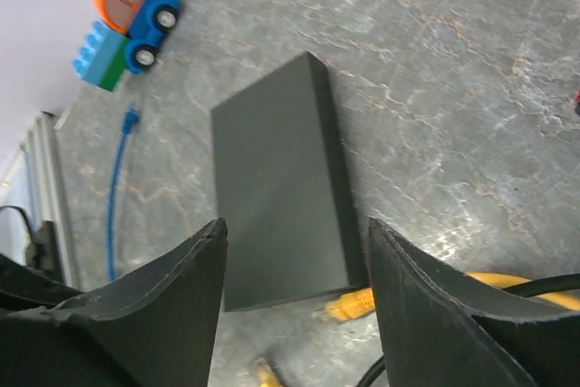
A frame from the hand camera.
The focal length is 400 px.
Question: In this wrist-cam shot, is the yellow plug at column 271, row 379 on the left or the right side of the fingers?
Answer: Left

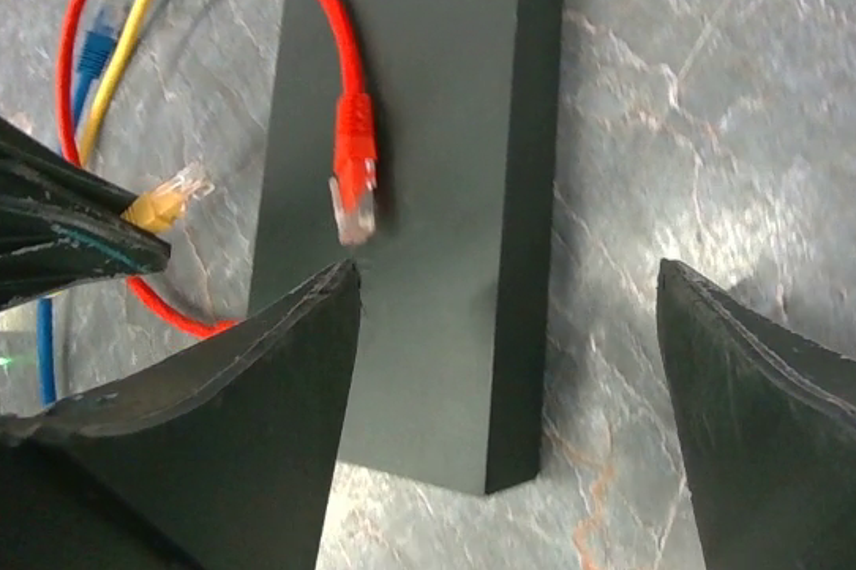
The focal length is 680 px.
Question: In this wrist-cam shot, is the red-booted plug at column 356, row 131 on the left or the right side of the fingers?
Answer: Left

